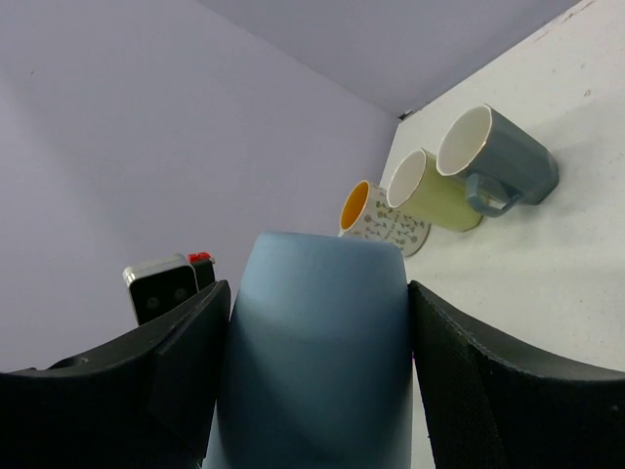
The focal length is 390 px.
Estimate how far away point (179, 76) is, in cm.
75.3
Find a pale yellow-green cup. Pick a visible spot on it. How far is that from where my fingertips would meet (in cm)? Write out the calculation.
Where the fingertips would meet: pixel (316, 286), depth ≈ 14.9 cm
Pale yellow-green cup: pixel (428, 195), depth ≈ 46.0 cm
Forward = object depth - fingertip depth = 46.0 - 14.9 = 31.1 cm
Right of the fingertips ≈ 13.1 cm
Down from the fingertips ≈ -7.1 cm
Straight-line distance = √(forward² + right² + down²) = √(31.1² + 13.1² + (-7.1)²) = 34.5 cm
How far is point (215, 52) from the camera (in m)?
0.78
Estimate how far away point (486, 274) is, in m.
0.45
